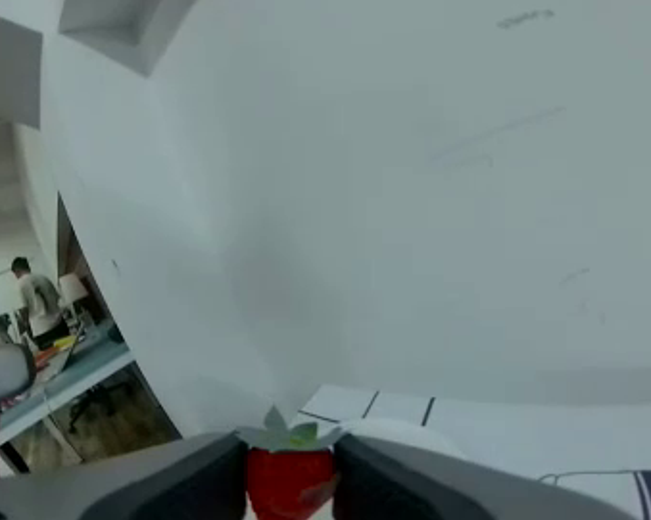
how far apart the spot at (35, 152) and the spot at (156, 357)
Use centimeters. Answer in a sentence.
distance from the spot at (35, 152) to the spot at (156, 357) is roughly 173.2 centimeters
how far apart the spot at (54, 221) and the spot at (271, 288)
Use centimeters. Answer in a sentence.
distance from the spot at (54, 221) to the spot at (271, 288) is roughly 168.1 centimeters
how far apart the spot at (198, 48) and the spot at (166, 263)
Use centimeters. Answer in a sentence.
distance from the spot at (198, 48) to the spot at (166, 263) is roughly 38.0 centimeters
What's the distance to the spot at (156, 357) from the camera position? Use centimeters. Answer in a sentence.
The spot at (156, 357) appears at a camera distance of 50.5 centimeters.
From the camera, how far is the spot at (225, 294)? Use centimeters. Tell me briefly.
The spot at (225, 294) sits 57.7 centimeters from the camera.
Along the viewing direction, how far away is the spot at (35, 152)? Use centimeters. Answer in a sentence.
The image puts the spot at (35, 152) at a depth of 118.3 centimeters.
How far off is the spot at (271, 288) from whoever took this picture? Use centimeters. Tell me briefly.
The depth of the spot at (271, 288) is 50.1 centimeters.
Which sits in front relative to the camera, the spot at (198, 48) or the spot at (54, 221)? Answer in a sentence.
Weighing the spot at (198, 48) against the spot at (54, 221) for camera distance, the nearer is the spot at (198, 48).
